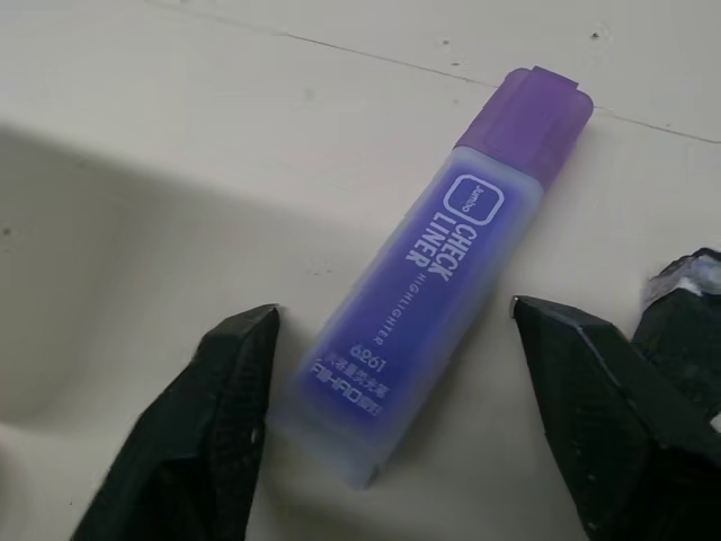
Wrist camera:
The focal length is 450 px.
Q1. Say how far point (x=358, y=43) is from point (x=566, y=495). [centimetres]
A1. Around 13.3 cm.

Q2. From where this photo was taken, how far away is point (x=358, y=43) in centimetres?
A2. Roughly 13.8 cm.

Q3. i need the depth for point (x=206, y=345)
[centimetres]
A3. Approximately 7.7 cm.

Q4. Point (x=313, y=80) is how far from point (x=206, y=345) in centimetres?
A4. 9.2 cm or so.

Q5. Could you tell me how far apart point (x=390, y=400) and point (x=438, y=496) really are in centimetres?
A5. They're about 2.3 cm apart.

Q6. So how far away from us is point (x=566, y=495) in this picture in centimetres?
A6. Around 8.5 cm.

Q7. Depth of point (x=313, y=80) from the viewer in centimetres?
A7. About 13.3 cm from the camera.

Q8. Could you check if point (x=390, y=400) is closer to the camera than 13 cm? True or false?
A8. true

